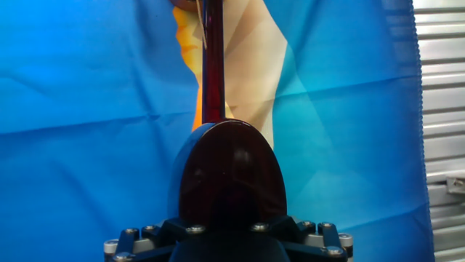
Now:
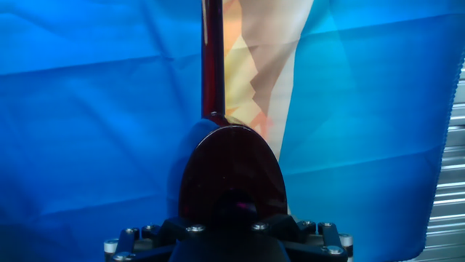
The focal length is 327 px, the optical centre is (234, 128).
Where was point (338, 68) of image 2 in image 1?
[313, 125]
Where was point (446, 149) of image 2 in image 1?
[431, 209]
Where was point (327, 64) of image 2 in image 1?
[303, 122]
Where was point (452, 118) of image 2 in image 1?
[428, 174]
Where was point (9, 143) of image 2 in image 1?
out of view
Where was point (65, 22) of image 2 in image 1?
[58, 84]
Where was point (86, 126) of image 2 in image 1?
[63, 192]
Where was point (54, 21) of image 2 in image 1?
[48, 83]
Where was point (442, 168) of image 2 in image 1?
[433, 231]
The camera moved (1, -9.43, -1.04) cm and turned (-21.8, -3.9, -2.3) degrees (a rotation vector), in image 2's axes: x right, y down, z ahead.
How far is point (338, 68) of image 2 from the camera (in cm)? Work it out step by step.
Match in image 1: (313, 125)
Lens distortion: small
Corrected for the turn = (313, 125) rotated by (21.8, 3.9, 2.3) degrees = (347, -4)
Shift in y = -4 - 68 = -72 px
Pixels from centre = -4 - 128 = -132 px
Depth = (focal length * move down - pixels from centre * move ahead) / shift = (327 * (-9.43) - (-132) * (-1.04)) / (-72) = (-3083.61 - 137.28) / (-72) = -3220.89 / (-72) = 44.7 cm
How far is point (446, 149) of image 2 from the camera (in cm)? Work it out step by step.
Match in image 1: (431, 209)
Lens distortion: small
Corrected for the turn = (431, 209) rotated by (21.8, 3.9, 2.3) degrees = (456, 92)
Shift in y = 92 - 149 = -57 px
Pixels from centre = 92 - 128 = -36 px
Depth = (focal length * move down - pixels from centre * move ahead) / shift = (327 * (-9.43) - (-36) * (-1.04)) / (-57) = (-3083.61 - 37.44) / (-57) = -3121.05 / (-57) = 54.8 cm
